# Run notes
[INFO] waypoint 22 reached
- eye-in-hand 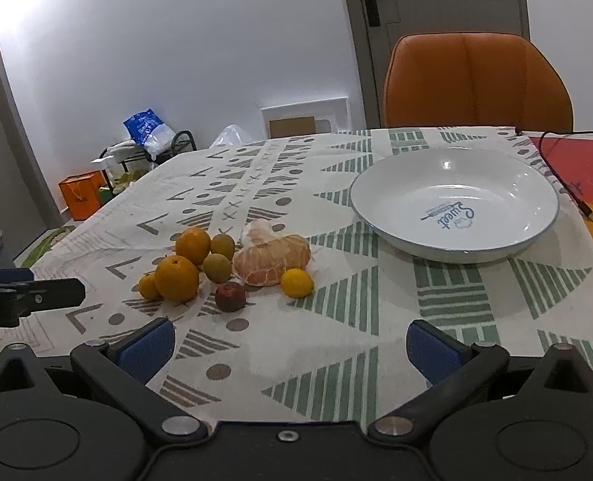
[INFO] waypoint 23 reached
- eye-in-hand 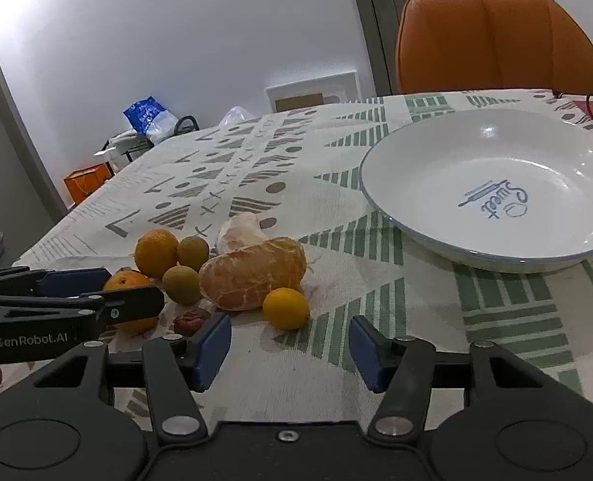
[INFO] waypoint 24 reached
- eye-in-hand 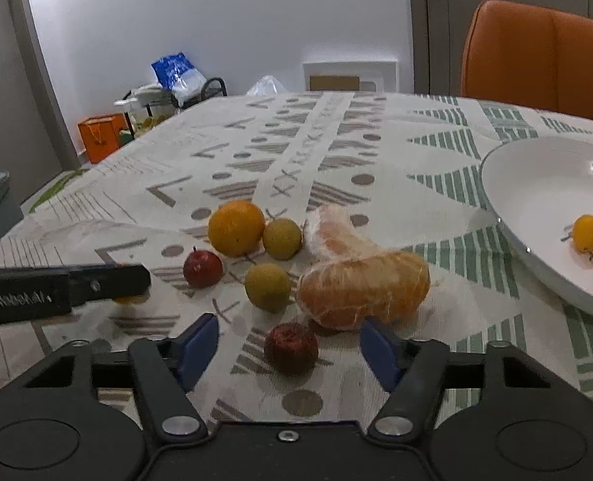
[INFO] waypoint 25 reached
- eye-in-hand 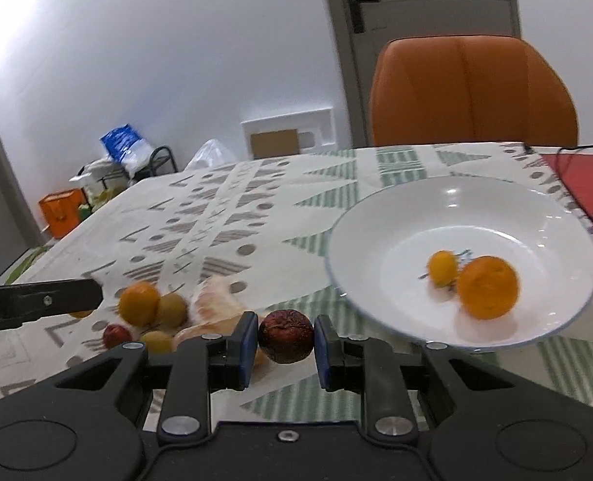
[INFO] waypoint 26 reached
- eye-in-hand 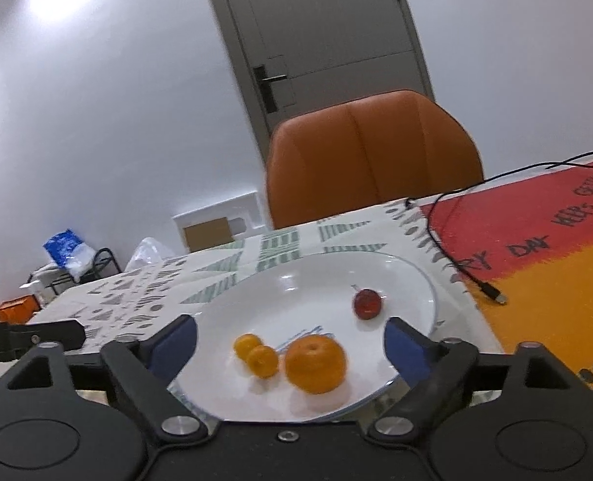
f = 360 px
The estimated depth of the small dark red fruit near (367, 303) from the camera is 29.0cm.
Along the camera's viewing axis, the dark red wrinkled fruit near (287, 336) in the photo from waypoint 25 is 11.9cm out.
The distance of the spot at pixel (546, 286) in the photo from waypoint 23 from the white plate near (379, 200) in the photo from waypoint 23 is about 11.7cm.
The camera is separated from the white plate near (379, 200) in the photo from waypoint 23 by 22.4cm.
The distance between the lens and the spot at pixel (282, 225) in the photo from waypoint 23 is 28.7cm.
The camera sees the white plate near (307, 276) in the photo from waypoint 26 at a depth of 35.1cm.
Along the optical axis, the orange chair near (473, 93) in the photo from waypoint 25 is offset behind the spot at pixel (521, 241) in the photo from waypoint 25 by 41.7cm.
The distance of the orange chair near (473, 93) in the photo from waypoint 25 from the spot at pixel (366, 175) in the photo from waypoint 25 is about 45.6cm.
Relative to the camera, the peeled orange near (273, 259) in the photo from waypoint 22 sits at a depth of 30.7cm.
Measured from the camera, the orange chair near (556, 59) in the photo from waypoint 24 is 54.1cm away.
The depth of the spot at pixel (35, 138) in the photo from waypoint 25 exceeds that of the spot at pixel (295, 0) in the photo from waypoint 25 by 63.7cm.
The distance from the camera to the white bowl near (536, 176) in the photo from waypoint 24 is 24.4cm.
